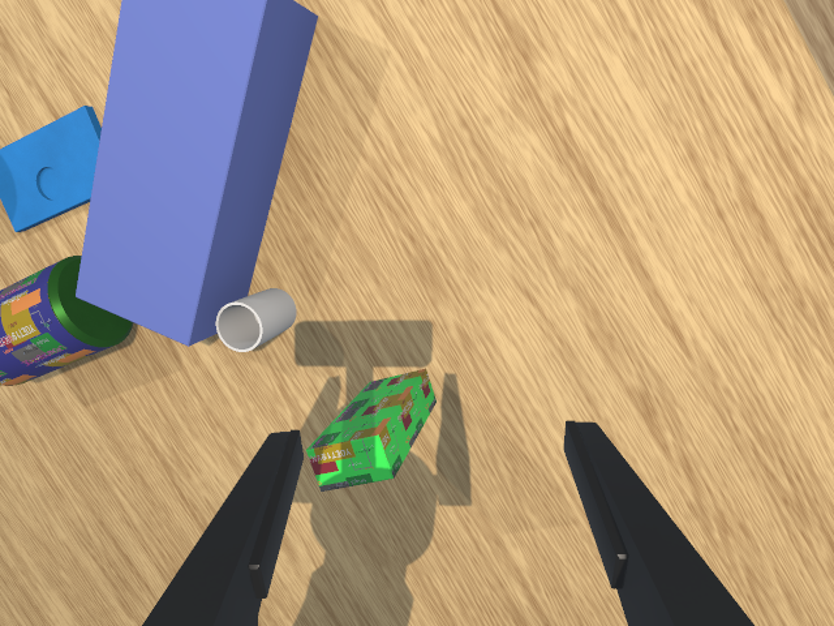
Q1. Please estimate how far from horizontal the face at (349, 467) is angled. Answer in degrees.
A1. 0°

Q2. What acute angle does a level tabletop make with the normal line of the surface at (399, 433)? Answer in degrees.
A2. 0°

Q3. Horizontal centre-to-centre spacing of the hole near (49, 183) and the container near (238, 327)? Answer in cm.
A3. 21.0 cm

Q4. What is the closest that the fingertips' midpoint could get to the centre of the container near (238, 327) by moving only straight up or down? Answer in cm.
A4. 18.9 cm

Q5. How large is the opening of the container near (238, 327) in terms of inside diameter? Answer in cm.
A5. 3.2 cm

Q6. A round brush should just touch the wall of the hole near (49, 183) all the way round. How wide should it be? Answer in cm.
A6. 2.6 cm

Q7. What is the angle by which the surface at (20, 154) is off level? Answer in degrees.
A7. 0°

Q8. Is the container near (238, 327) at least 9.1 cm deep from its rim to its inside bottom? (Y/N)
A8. N

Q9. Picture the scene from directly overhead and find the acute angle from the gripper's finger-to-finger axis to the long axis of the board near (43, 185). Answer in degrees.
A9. 18°

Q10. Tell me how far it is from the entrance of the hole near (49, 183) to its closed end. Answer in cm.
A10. 0.3 cm

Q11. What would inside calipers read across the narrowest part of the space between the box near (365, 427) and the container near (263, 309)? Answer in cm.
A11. 7.4 cm

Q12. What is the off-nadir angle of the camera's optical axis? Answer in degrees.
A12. 19°

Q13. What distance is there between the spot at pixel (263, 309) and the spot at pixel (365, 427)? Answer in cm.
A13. 12.0 cm

